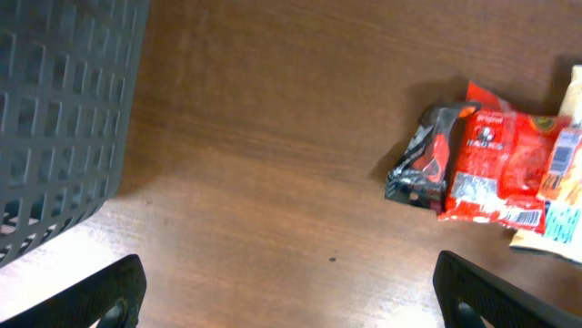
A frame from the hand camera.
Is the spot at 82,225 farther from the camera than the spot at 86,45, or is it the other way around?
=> spot at 82,225
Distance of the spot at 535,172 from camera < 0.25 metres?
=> no
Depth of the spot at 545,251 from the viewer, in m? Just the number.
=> 0.337
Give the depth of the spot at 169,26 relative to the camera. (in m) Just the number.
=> 0.360
